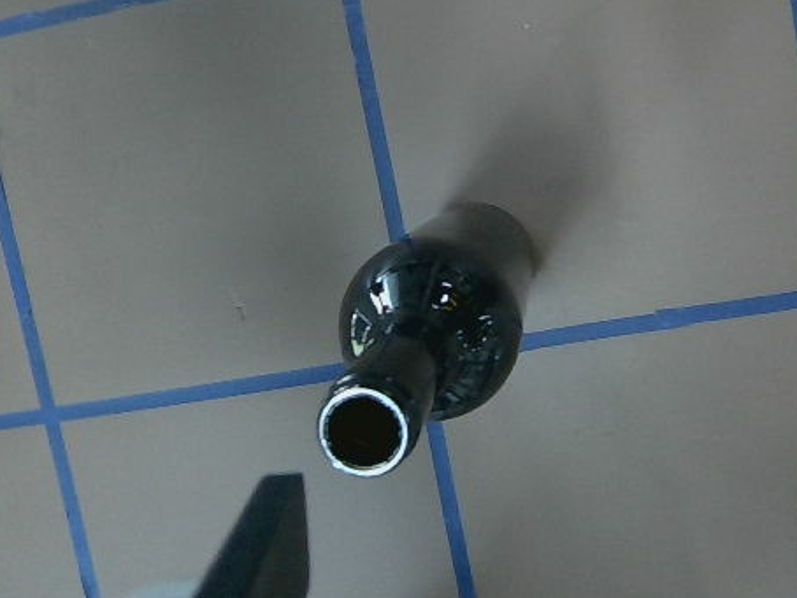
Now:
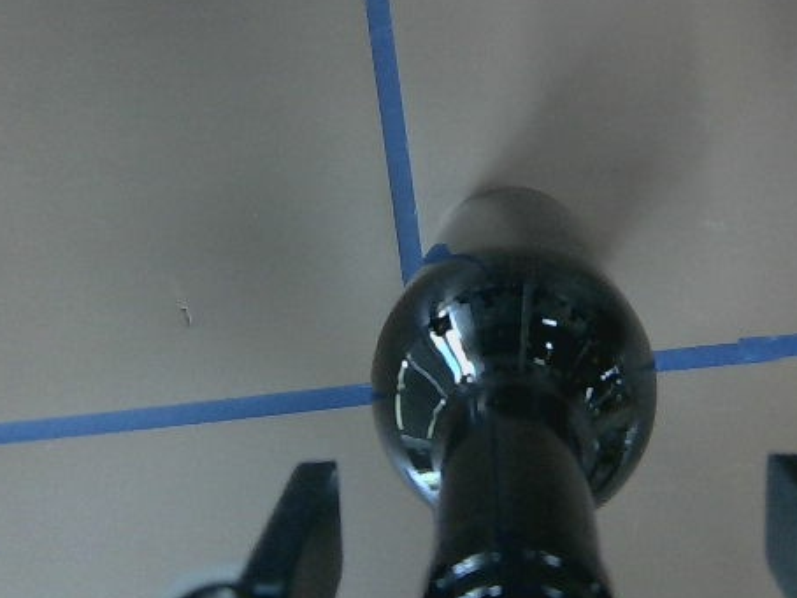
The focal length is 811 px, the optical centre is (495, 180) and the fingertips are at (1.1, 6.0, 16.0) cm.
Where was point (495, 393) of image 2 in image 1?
[399, 322]
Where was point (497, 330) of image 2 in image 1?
[411, 288]
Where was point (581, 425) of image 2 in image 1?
[452, 347]
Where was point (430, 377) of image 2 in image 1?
[366, 319]
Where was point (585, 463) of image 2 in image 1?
[446, 365]
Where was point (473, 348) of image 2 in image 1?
[395, 300]
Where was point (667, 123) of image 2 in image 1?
[586, 148]
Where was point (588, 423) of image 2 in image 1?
[458, 346]
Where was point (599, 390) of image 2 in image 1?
[474, 327]
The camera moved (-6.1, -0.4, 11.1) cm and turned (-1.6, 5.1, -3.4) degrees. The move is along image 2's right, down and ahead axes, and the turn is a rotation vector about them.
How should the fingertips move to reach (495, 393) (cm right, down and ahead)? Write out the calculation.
Match in image 1: (399, 322)
Lens distortion: small
Corrected for the turn = (399, 322) rotated by (1.6, -5.1, 3.4) degrees = (318, 293)
Parallax in x = 318 − 495 = -177 px
Pixels from centre = 318 − 495 = -177 px
Depth = (focal length × move right − pixels from centre × move ahead) / parallax = (811 × (-6.1) − (-177) × 11.1) / (-177) = (-4947.1 − (-1964.7)) / (-177) = -2982.4 / (-177) = 16.8 cm
Right of the camera = (x − centre x) × depth / focal length = (495 − 495) × 16.8 / 811 = 0.0 cm
Down from the camera = (y − centre y) × depth / focal length = (393 − 180) × 16.8 / 811 = 4.4 cm
From the fingertips = (right, down, depth) − fingertips = (0.0, 4.4, 16.8) − (1.1, 6.0, 16.0) = (-1.1, -1.6, 0.8) cm
Is that point where the fingertips would close? maybe
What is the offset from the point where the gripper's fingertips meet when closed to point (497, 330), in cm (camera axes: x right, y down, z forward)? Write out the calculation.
Match in image 1: (411, 288)
Lens distortion: small
Corrected for the turn = (411, 288) rotated by (1.6, -5.1, 3.4) degrees = (332, 259)
Parallax in x = 332 − 497 = -165 px
Pixels from centre = 332 − 495 = -163 px
Depth = (focal length × move right − pixels from centre × move ahead) / parallax = (811 × (-6.1) − (-163) × 11.1) / (-165) = (-4947.1 − (-1809.3)) / (-165) = -3137.8 / (-165) = 19.0 cm
Right of the camera = (x − centre x) × depth / focal length = (497 − 495) × 19.0 / 811 = 0.0 cm
Down from the camera = (y − centre y) × depth / focal length = (330 − 180) × 19.0 / 811 = 3.5 cm
From the fingertips = (right, down, depth) − fingertips = (0.0, 3.5, 19.0) − (1.1, 6.0, 16.0) = (-1.1, -2.5, 3.0) cm
Is that point where the fingertips would close? no
